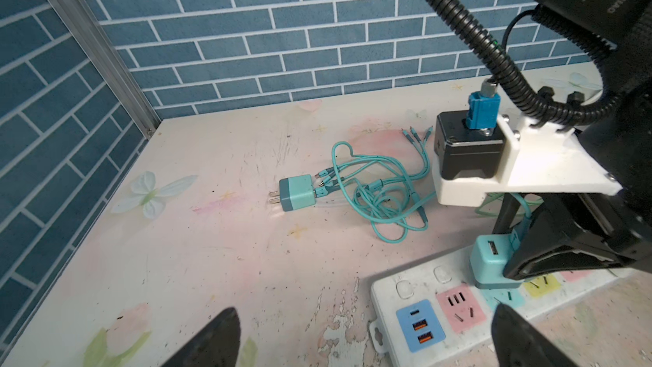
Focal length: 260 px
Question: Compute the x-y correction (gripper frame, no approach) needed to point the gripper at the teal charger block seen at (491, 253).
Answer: 98 mm to the right, 55 mm down

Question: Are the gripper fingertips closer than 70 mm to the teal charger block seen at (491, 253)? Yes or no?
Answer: no

